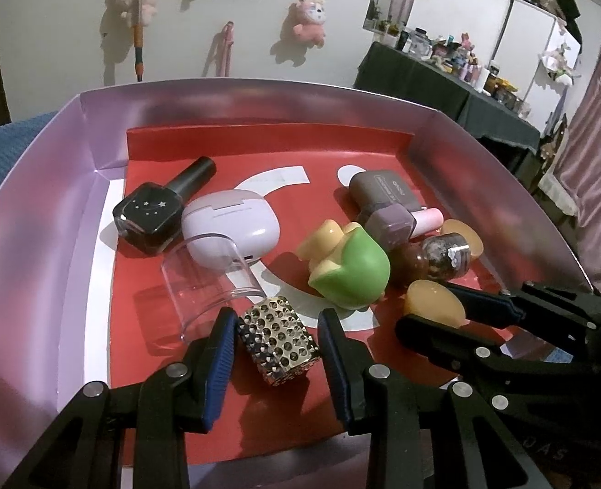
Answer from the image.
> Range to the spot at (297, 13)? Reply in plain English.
It's roughly 95.3 cm from the lens.
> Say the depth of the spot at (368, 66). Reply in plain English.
About 128.3 cm from the camera.
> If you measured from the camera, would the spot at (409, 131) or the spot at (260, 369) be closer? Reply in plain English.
The spot at (260, 369) is in front.
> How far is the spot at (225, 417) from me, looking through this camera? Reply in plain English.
Close to 9.7 cm.
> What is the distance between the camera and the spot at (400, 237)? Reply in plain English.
Around 15.9 cm.
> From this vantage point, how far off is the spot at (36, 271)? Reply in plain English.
That's 8.9 cm.
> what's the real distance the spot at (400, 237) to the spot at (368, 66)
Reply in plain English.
Around 150.8 cm, point to point.
